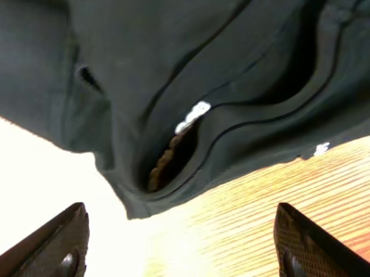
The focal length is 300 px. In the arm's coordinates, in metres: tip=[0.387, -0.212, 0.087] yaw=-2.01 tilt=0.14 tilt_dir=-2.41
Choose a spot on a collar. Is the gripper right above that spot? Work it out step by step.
Collar: at (258, 82)
Spot straight below the gripper: (165, 104)
Offset right in the picture ≈ 0.053 m
Offset up in the picture ≈ 0.008 m
Picture right, in the arm's axes = (cos(yaw), sin(yaw)) = (cos(-2.01), sin(-2.01)) = (-0.425, -0.905)
Picture up, in the arm's axes = (-sin(yaw), cos(yaw)) = (0.905, -0.425)
Move = offset right × picture right + offset up × picture up = 0.053 × (-0.425, -0.905) + 0.008 × (0.905, -0.425) = (-0.015, -0.051) m
New position = tip + move = (0.387, -0.212) + (-0.015, -0.051) = (0.372, -0.263) m
Length of the move = √((-0.015)² + (-0.051)²) = 0.053 m
Lined up (within 0.02 m)? 0.053 ≥ 0.02, so no
